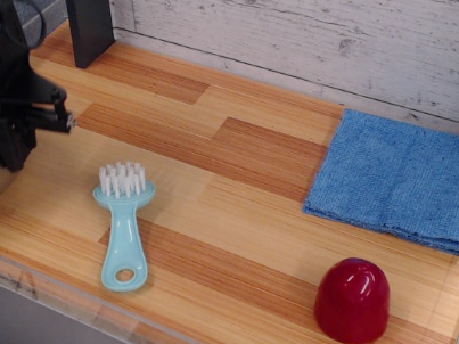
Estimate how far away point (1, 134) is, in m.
0.416
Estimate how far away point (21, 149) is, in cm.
42.8
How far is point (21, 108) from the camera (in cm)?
41.7
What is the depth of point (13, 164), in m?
0.439
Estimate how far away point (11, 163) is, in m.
0.439
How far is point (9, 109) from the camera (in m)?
0.410
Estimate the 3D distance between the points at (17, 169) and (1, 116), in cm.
4.5
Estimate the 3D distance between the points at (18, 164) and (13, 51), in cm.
7.3
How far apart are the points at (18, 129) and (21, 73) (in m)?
0.034
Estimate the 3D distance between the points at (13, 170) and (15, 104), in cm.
5.3
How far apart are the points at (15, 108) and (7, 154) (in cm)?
3.5
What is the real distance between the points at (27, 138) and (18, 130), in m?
0.033
